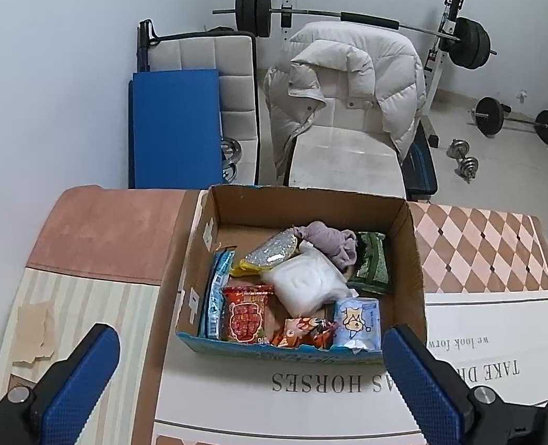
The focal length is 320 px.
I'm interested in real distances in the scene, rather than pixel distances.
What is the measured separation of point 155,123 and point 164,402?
83.7 cm

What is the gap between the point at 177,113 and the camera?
964mm

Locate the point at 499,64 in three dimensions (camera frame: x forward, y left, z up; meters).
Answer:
(1.816, -1.779, 1.228)

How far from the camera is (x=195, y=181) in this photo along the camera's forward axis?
992 millimetres

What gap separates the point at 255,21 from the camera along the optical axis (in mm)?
1452

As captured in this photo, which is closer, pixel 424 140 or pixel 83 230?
pixel 83 230

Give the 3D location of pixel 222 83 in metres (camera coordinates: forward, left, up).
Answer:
(1.032, 0.172, 0.485)

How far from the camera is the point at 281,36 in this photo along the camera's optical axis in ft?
5.811

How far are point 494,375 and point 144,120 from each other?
114.5cm

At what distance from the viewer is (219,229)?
591mm

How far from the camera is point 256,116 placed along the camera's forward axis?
1128 millimetres

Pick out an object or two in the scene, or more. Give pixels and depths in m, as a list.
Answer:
- white padded pack (305, 280): 0.481 m
- red snack bag (248, 314): 0.463 m
- light blue tissue pack (358, 322): 0.466 m
- green packet (373, 256): 0.506 m
- open cardboard box (413, 243): 0.468 m
- mauve cloth (332, 241): 0.532 m

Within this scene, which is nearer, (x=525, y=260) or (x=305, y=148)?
(x=525, y=260)

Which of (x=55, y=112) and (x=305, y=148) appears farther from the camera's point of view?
(x=305, y=148)

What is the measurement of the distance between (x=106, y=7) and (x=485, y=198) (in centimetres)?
203.1

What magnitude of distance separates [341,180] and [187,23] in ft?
3.630

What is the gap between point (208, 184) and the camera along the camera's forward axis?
3.273 ft

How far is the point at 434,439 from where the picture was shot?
0.070 m
